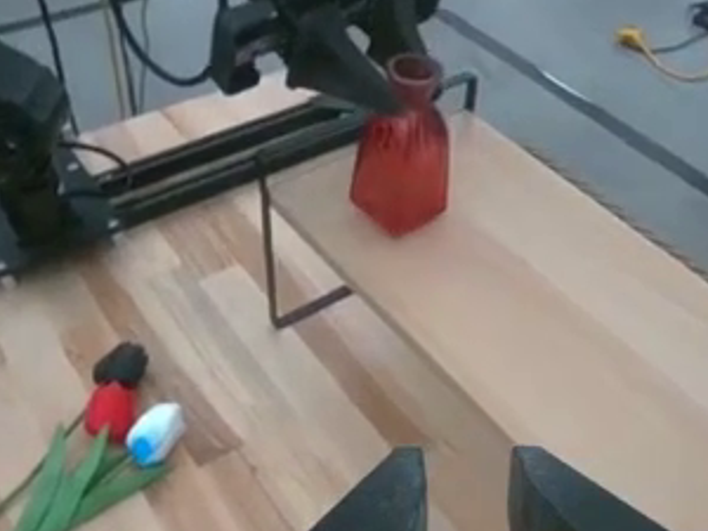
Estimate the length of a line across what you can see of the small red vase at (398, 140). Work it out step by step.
Physical span ≈ 11.6 cm
Endpoints: (398, 57), (398, 234)
Span in the image = 234 − 57 = 177 px
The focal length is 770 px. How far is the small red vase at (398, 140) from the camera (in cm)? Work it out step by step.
Distance = focal length × physical span ÷ span in the image = 770 × 11.6 ÷ 177 = 50.5 cm
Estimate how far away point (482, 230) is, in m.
0.547
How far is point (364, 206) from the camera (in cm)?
54.7
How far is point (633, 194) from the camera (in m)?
2.210
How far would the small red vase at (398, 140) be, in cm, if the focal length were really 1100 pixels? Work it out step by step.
Distance = focal length × physical span ÷ span in the image = 1100 × 11.6 ÷ 177 = 72.1 cm
